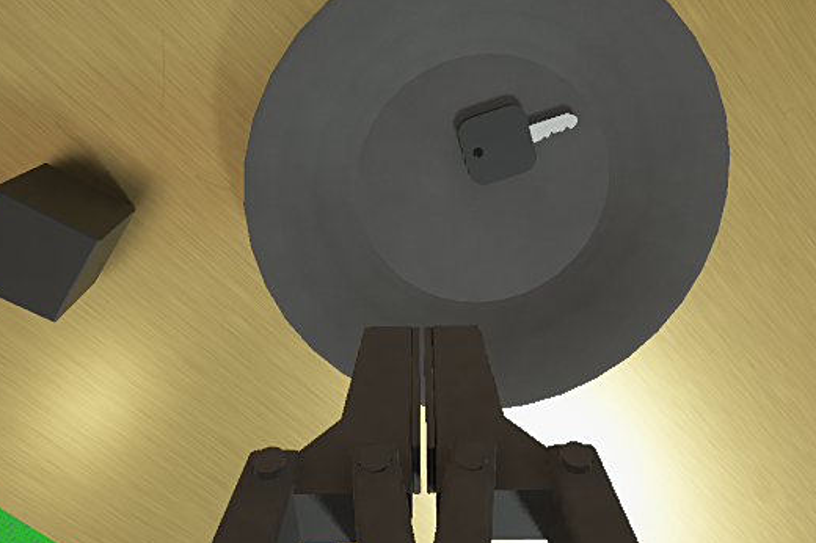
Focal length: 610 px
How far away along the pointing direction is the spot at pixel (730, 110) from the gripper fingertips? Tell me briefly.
136 millimetres from the fingertips.

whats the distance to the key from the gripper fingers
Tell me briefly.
I'd put it at 123 millimetres.

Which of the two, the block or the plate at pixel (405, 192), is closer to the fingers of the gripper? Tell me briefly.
Pretty sure it's the plate.

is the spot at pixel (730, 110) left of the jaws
no

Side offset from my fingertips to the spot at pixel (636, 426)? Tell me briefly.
That's 99 millimetres to the right.

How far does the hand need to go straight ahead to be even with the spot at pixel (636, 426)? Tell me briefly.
Looks like 109 millimetres.

